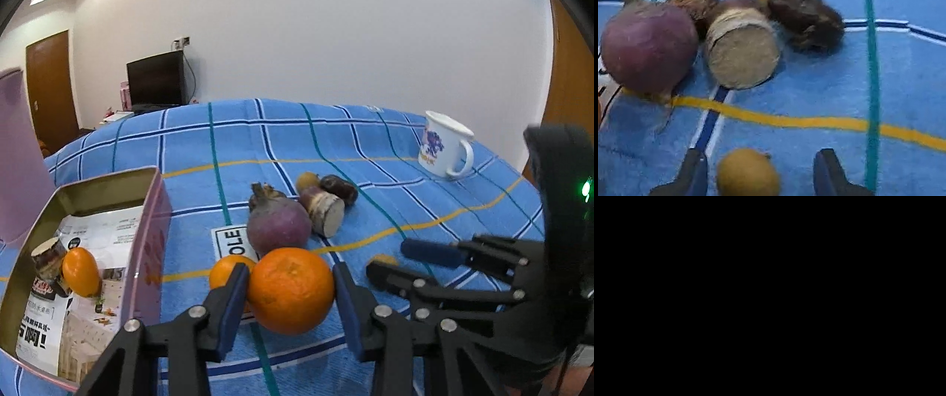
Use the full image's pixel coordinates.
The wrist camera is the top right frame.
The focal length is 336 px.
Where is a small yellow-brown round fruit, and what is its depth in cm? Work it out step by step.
Position in the image: (747, 182)
Endpoints: (716, 185), (780, 181)
Size in the image = √((780 - 716)² + (185 - 181)²) = 64 px
Physical size ≈ 2.4 cm
Depth = focal length × physical size / size in the image = 336 × 2.4 / 64 = 12.6 cm
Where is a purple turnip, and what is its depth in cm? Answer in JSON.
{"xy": [648, 45], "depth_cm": 14.9}
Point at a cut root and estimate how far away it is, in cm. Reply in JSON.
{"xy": [742, 49], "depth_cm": 16.1}
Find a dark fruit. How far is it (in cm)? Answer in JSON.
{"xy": [806, 17], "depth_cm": 16.7}
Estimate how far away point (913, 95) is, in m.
0.157
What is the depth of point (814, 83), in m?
0.171
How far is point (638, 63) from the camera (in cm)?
15.1
